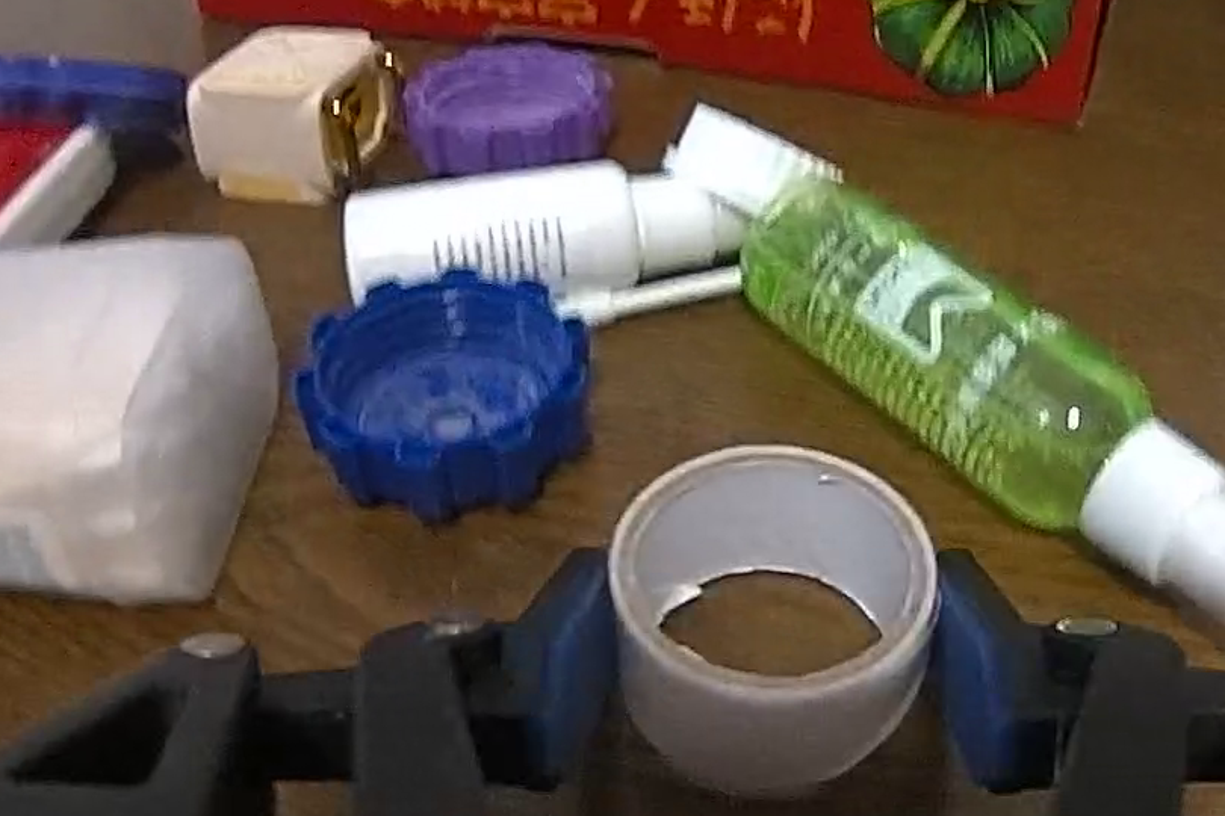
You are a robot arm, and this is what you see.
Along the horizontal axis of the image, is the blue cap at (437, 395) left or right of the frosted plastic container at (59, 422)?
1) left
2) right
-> 2
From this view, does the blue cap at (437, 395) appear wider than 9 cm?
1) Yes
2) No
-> 2
